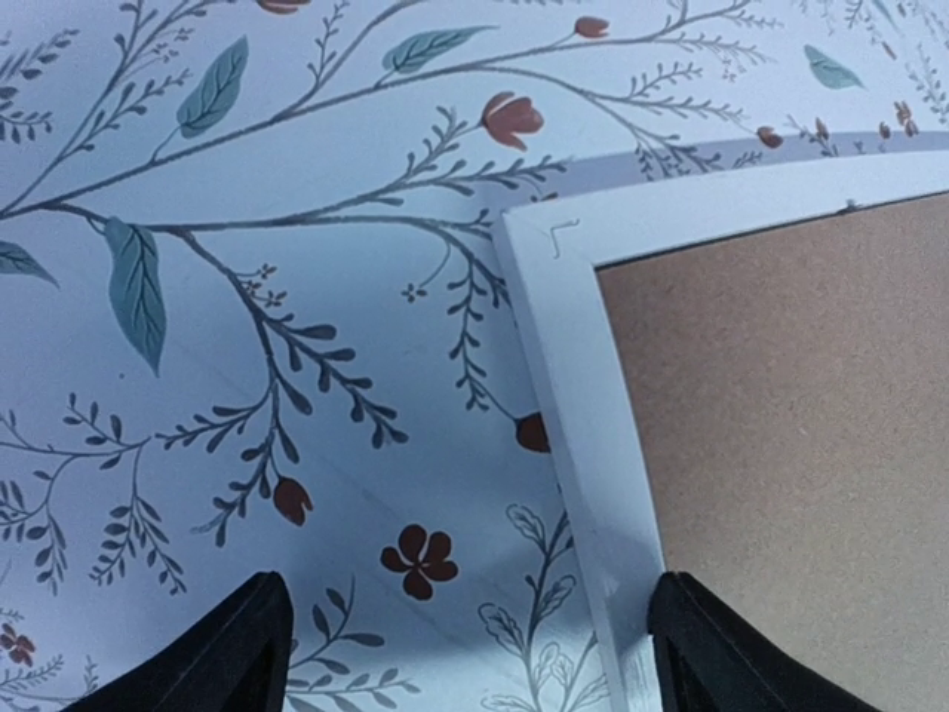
How far should the hand move laterally to line up with the brown board near <786, 349>?
[A] 0.077 meters to the right [B] 0.077 meters to the left
Answer: [A]
What is the forward (approach-axis) distance from the jaw tips to the brown board near <786, 349>?
[A] 0.020 meters [B] 0.035 meters [C] 0.011 meters
Answer: [B]
The brown board near <786, 349>: how far above or below the gripper axis, as the wrist camera sees it?
[A] 0.041 meters down [B] 0.041 meters up
Answer: [B]
